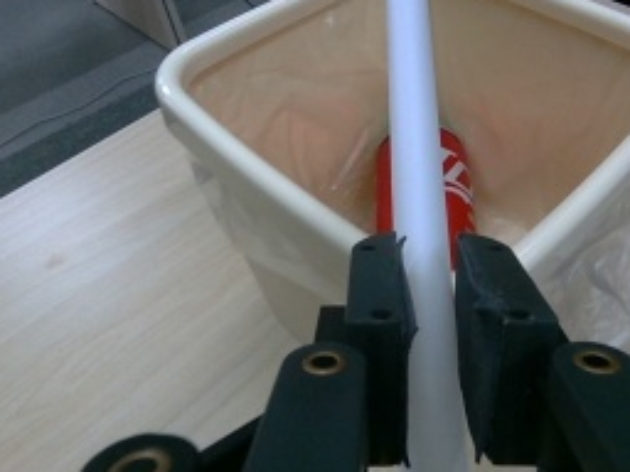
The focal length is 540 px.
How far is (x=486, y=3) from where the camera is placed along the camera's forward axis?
0.785ft

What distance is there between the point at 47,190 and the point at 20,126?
1.299 m

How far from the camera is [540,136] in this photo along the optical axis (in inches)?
10.33

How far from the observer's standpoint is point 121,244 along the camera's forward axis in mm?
361

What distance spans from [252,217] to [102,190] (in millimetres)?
249

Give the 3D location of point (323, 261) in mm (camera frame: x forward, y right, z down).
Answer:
(159, 3, 8)

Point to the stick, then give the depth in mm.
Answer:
(414, 180), 112 mm

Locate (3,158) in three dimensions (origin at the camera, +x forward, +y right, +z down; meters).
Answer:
(1.461, -0.777, -0.195)

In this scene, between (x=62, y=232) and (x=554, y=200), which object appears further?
(x=62, y=232)

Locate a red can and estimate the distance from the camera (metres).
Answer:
(456,190), 0.270 metres

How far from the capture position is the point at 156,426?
27.9 cm

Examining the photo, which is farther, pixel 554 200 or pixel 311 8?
pixel 554 200

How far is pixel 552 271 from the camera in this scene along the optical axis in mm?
146

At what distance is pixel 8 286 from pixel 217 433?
0.571ft

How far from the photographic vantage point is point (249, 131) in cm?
24.9

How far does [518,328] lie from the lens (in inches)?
2.82

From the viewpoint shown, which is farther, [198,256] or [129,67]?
[129,67]

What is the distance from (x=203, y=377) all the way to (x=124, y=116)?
1348mm

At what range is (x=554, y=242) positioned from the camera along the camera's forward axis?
138 millimetres
